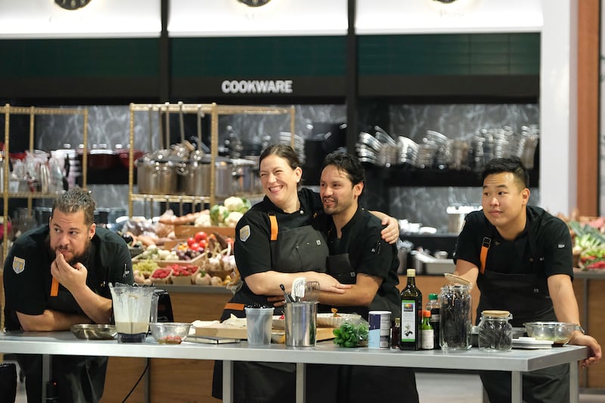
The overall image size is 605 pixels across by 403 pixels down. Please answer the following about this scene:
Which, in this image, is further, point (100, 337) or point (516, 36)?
point (516, 36)

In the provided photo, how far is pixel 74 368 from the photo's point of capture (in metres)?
6.33

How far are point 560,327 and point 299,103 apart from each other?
8906 millimetres

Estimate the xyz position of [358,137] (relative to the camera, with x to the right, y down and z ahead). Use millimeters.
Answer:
(537, -606, 14044)

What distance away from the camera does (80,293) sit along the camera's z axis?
6.19 meters

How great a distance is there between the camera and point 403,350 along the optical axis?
540cm

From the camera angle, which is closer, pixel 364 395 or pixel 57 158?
pixel 364 395

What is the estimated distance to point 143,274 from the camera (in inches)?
378

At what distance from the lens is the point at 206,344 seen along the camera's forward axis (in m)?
5.70

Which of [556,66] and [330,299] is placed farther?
[556,66]

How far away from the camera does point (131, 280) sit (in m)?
6.69

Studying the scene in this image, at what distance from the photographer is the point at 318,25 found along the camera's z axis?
1429 cm

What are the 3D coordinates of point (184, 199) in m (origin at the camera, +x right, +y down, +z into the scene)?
(-0.94, -0.01, 11.64)

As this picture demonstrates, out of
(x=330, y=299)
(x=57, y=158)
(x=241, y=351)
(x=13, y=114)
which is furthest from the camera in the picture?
(x=13, y=114)

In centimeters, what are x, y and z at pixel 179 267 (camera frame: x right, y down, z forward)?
(-80, 43, 953)

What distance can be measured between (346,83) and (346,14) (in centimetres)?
68

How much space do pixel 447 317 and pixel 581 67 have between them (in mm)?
8714

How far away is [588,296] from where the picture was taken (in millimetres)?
10052

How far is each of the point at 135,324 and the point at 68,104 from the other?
986 centimetres

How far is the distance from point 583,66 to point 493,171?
747cm

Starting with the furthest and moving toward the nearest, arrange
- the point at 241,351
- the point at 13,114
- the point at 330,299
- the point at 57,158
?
the point at 13,114 → the point at 57,158 → the point at 330,299 → the point at 241,351

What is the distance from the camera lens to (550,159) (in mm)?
13586

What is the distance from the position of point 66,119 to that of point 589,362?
10611 millimetres
